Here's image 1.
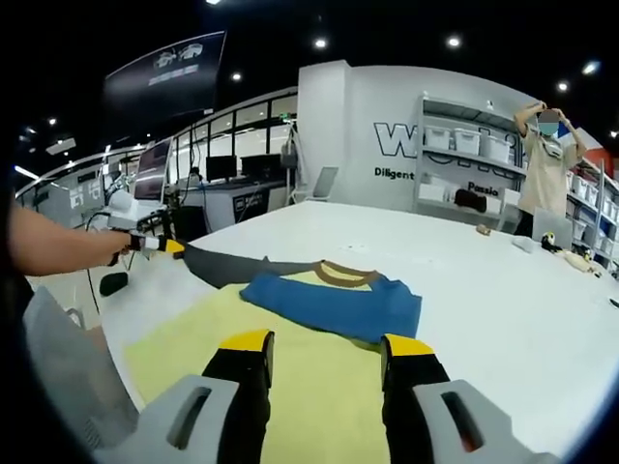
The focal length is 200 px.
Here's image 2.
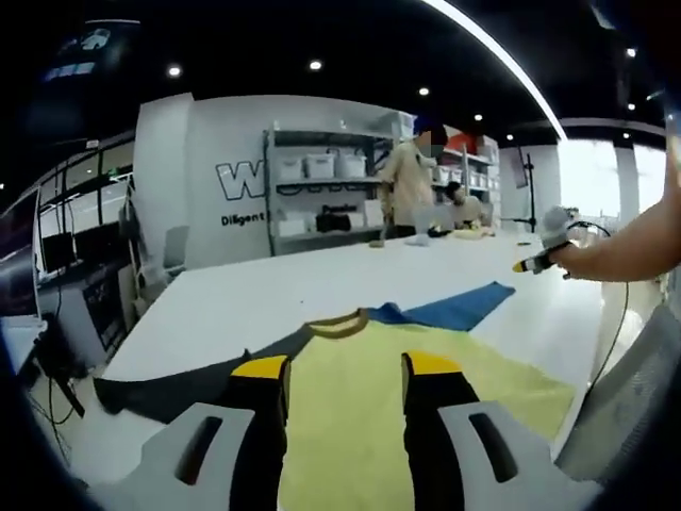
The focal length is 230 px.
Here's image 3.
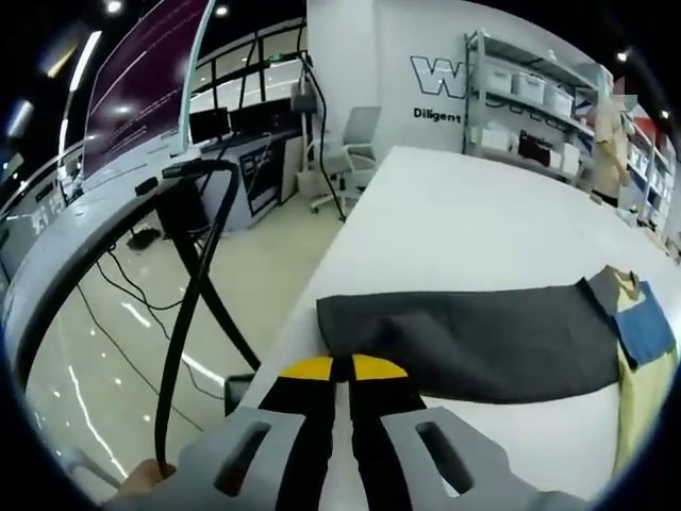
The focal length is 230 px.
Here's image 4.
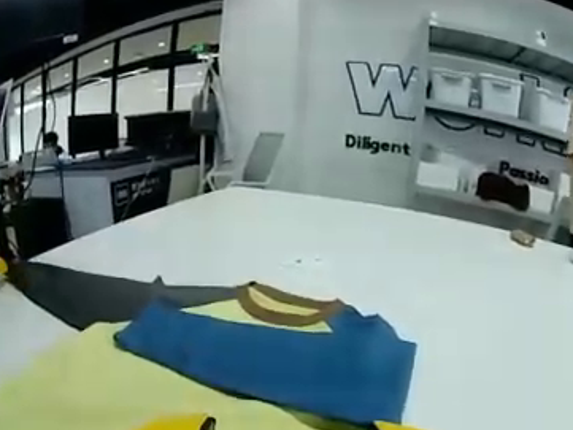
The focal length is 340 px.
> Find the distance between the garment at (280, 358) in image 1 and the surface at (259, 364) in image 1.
185 mm
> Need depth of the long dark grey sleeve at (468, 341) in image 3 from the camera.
144 mm
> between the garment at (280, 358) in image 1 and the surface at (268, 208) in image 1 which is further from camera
the surface at (268, 208) in image 1
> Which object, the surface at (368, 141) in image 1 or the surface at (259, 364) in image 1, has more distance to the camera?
the surface at (368, 141) in image 1
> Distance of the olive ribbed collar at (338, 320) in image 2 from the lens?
433 mm
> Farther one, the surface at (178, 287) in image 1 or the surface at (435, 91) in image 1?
the surface at (435, 91) in image 1
